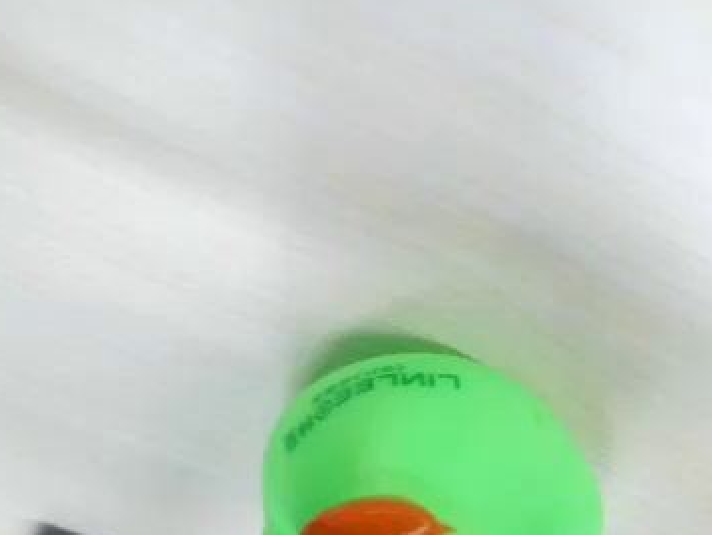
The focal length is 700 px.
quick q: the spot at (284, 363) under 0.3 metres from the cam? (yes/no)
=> yes
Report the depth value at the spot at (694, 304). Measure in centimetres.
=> Looks like 13 centimetres.
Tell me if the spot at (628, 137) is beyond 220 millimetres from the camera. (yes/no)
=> no
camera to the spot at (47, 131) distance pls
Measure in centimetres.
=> Its depth is about 13 centimetres.
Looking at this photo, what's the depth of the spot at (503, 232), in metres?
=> 0.13 metres, roughly.
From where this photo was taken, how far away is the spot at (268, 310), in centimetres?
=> Close to 14 centimetres.
